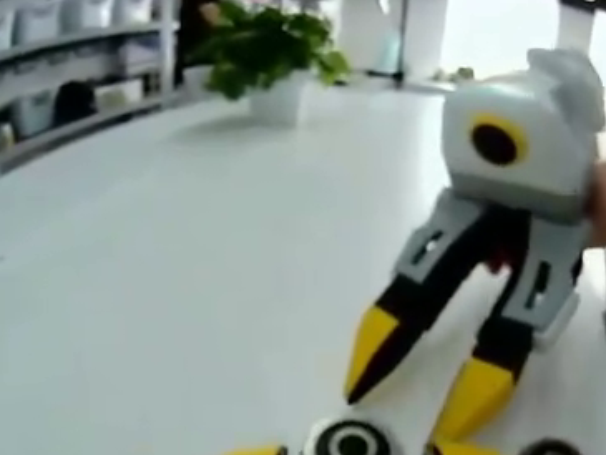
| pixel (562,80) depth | 12cm |
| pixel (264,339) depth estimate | 21cm |
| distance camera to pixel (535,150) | 12cm |
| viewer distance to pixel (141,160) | 60cm |
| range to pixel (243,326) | 22cm |
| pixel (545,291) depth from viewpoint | 13cm |
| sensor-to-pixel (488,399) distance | 11cm |
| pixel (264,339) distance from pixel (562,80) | 21cm |
